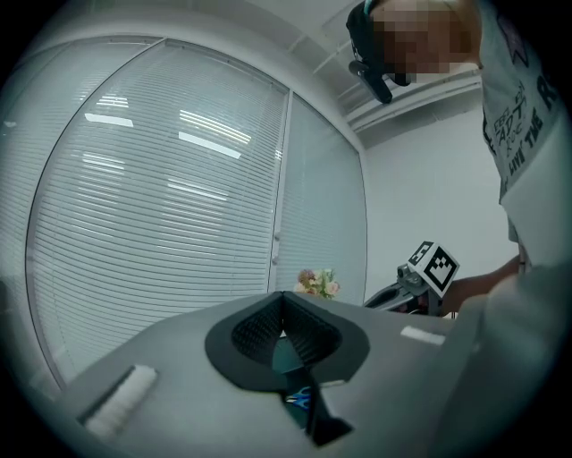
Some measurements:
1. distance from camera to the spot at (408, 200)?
114.8 cm or so.
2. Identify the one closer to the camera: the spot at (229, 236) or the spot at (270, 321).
The spot at (270, 321) is closer to the camera.
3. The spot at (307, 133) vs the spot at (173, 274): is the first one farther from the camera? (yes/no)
Yes.
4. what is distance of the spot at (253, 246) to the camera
Estimated at 56.2 cm.
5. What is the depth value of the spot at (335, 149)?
Around 111.0 cm.
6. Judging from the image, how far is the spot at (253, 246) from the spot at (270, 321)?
Best guess: 50.0 cm.
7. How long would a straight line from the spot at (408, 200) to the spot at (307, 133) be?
Roughly 127.5 cm.
